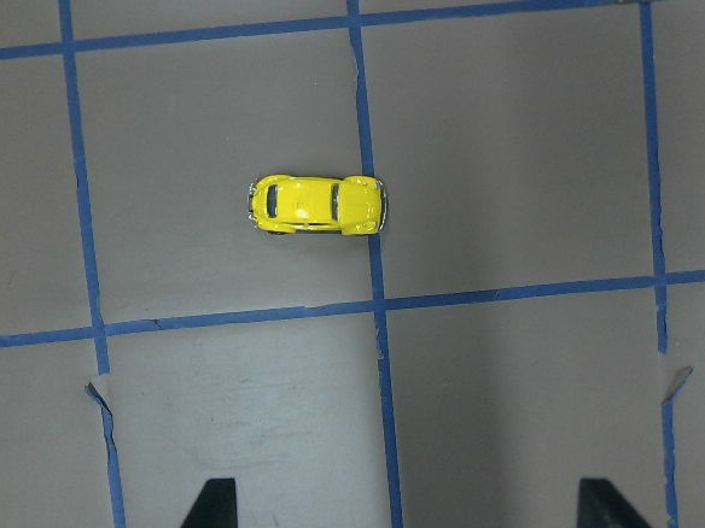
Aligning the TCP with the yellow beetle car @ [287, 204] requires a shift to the left.
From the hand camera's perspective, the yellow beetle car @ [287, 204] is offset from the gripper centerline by four inches up.
